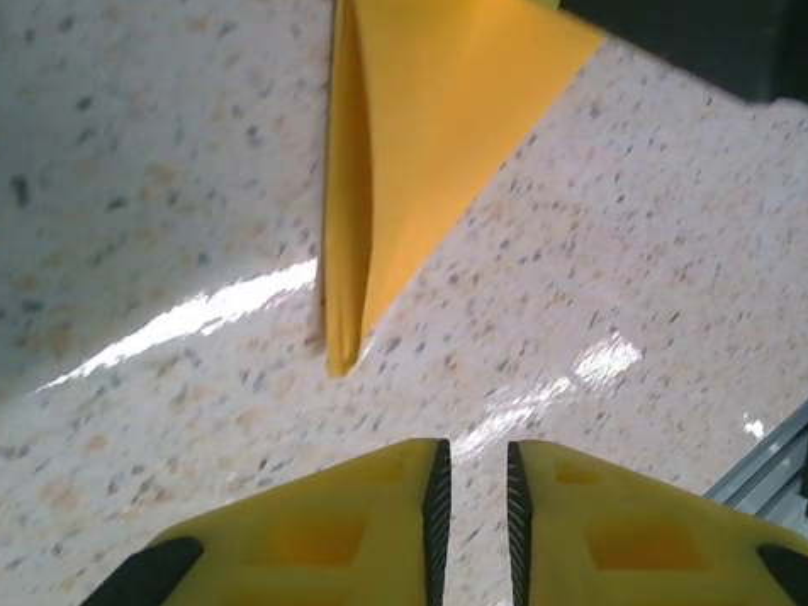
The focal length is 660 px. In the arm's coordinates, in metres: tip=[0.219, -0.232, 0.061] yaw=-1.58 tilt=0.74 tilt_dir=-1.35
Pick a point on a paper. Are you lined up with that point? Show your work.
Paper: pixel (454, 65)
Where the gripper would land, going straight down: (303, 336)
Offset right in the image ≈ 0.036 m
Offset up in the image ≈ 0.050 m
Image right, in the arm's axes = (cos(yaw), sin(yaw)) = (cos(-1.58), sin(-1.58)) = (-0.009, -1.000)
Image up, in the arm's axes = (-sin(yaw), cos(yaw)) = (1.000, -0.009)
Move = offset right × image right + offset up × image up = 0.036 × (-0.009, -1.000) + 0.050 × (1.000, -0.009) = (0.050, -0.036) m
New position = tip + move = (0.219, -0.232) + (0.050, -0.036) = (0.269, -0.268) m
Distance to move = √(0.050² + (-0.036)²) = 0.062 m
Lined up (within 0.02 m)? 0.062 ≥ 0.02, so no
